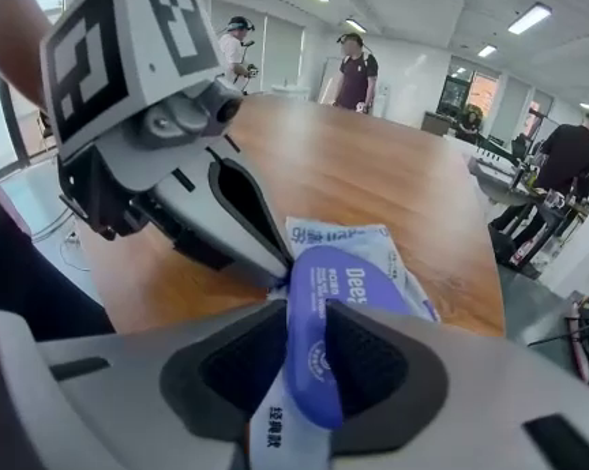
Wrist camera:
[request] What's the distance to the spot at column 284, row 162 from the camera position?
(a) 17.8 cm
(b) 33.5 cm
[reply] (b) 33.5 cm
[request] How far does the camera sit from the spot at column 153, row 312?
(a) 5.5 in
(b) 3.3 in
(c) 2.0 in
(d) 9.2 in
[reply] (a) 5.5 in
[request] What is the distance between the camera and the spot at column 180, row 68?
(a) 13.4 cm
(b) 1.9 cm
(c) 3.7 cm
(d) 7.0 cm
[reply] (d) 7.0 cm
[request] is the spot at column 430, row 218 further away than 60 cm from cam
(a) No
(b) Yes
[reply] (a) No
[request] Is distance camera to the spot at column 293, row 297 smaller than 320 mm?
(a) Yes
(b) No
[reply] (a) Yes
